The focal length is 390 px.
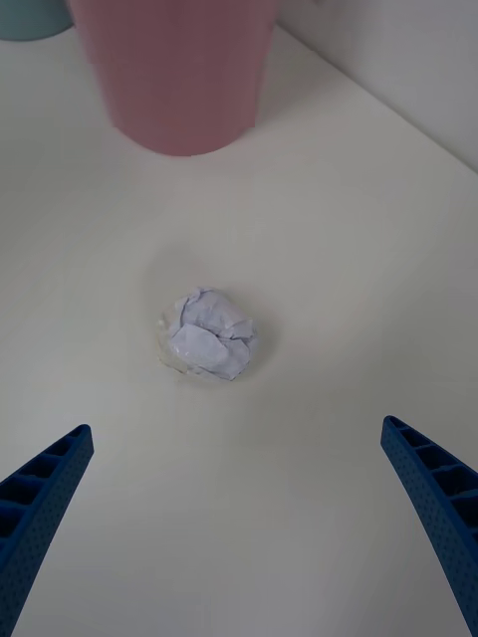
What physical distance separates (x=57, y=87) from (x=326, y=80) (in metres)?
0.256

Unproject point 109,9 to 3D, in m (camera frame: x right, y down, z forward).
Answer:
(-0.073, -0.182, 0.225)

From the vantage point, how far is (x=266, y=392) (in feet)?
1.047

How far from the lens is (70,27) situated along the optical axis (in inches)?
14.64

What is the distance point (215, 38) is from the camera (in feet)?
0.798

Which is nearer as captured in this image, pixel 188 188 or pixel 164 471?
pixel 164 471

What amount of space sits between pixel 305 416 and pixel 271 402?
3.0cm

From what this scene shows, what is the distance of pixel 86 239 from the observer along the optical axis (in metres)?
0.333

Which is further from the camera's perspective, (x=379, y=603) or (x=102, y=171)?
(x=102, y=171)

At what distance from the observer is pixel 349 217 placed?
354 millimetres

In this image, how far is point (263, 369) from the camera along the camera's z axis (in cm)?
32.2

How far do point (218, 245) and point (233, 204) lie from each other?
0.135 feet

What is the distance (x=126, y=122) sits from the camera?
0.332m

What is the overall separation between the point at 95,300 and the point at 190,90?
176mm

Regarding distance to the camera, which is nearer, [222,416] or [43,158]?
[222,416]

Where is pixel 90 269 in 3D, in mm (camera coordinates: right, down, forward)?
(-122, -44, 328)

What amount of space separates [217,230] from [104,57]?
149 millimetres

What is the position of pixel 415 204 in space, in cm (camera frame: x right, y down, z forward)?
(16.8, -10.9, 36.2)

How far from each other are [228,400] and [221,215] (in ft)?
0.526

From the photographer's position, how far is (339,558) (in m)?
0.298

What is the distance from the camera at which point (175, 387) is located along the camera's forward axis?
31.5 cm
